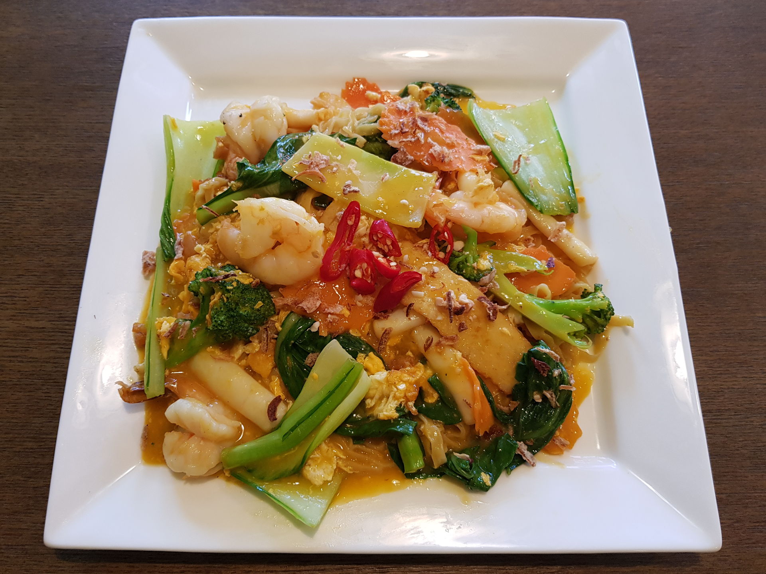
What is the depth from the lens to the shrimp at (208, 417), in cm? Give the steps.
Edges: (170, 404), (237, 438)
Real size across the view ≈ 3.4 cm
Apparent size = sqrt((237 - 170)^2 + (438 - 404)^2) = 75 px
Focal length ≈ 570 px
Distance = focal length * real size / apparent size = 570 * 3.4 / 75 = 25.8 cm
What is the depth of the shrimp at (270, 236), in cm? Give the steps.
Edges: (217, 239), (324, 239)
Real size across the view ≈ 5.1 cm
Apparent size = 324 - 217 = 107 px
Distance = focal length * real size / apparent size = 570 * 5.1 / 107 = 27.2 cm
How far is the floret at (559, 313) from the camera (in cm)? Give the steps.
Edges: (498, 275), (596, 333)
Real size across the view ≈ 5.4 cm
Apparent size = sqrt((596 - 498)^2 + (333 - 275)^2) = 114 px
Distance = focal length * real size / apparent size = 570 * 5.4 / 114 = 27.0 cm
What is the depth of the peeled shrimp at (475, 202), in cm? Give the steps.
Edges: (428, 202), (526, 219)
Real size across the view ≈ 4.9 cm
Apparent size = sqrt((526 - 428)^2 + (219 - 202)^2) = 99 px
Distance = focal length * real size / apparent size = 570 * 4.9 / 99 = 28.2 cm
